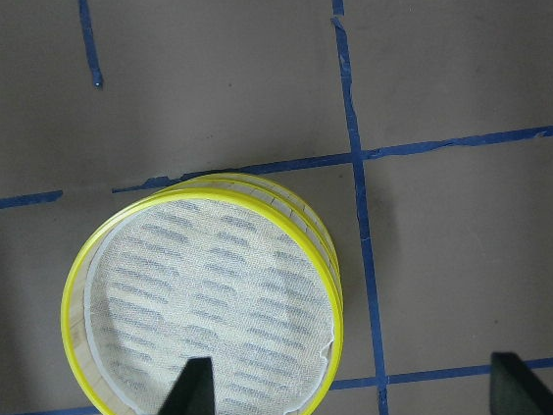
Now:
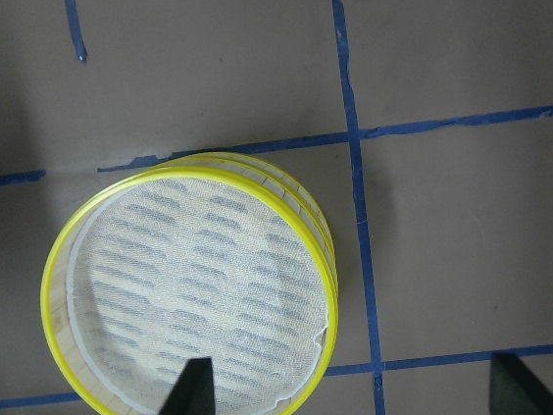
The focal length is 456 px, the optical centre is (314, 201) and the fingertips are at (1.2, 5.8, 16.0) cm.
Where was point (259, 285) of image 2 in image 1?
[267, 301]
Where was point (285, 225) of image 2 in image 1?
[292, 242]
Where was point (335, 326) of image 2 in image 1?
[341, 340]
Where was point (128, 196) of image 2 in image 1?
[144, 216]
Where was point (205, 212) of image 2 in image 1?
[216, 231]
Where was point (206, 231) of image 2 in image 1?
[217, 249]
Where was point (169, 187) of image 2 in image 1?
[182, 208]
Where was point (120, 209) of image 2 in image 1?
[135, 229]
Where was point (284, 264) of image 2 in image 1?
[291, 280]
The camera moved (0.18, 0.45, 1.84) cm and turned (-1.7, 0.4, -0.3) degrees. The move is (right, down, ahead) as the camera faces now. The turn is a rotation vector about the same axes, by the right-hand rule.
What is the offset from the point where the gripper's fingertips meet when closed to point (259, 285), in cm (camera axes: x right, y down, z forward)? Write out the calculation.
Same point in image 1: (267, 301)
Lens distortion: small
Corrected for the turn = (267, 301) rotated by (1.7, -0.4, 0.3) degrees = (264, 287)
Shift in x = 264 - 259 = 5 px, too small to triangulate
Depth by eye: about 36.7 cm
Right of the camera = (x - centre x) * depth / focal length = (259 - 314) * 36.7 / 456 = -4.4 cm
Down from the camera = (y - centre y) * depth / focal length = (285 - 201) * 36.7 / 456 = 6.8 cm
From the fingertips = (right, down, depth) - fingertips = (-4.4, 6.8, 36.7) - (1.2, 5.8, 16.0) = (-5.6, 1.0, 20.7) cm
Between the fingers? no
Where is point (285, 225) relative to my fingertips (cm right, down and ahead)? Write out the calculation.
Same point in image 1: (292, 242)
Lens distortion: small
Corrected for the turn = (292, 242) rotated by (1.7, -0.4, 0.3) degrees = (289, 228)
Shift in x = 289 - 285 = 4 px, too small to triangulate
Depth by eye: about 34.4 cm
Right of the camera = (x - centre x) * depth / focal length = (285 - 314) * 34.4 / 456 = -2.2 cm
Down from the camera = (y - centre y) * depth / focal length = (225 - 201) * 34.4 / 456 = 1.8 cm
From the fingertips = (right, down, depth) - fingertips = (-2.2, 1.8, 34.4) - (1.2, 5.8, 16.0) = (-3.4, -4.0, 18.4) cm
Between the fingers? no
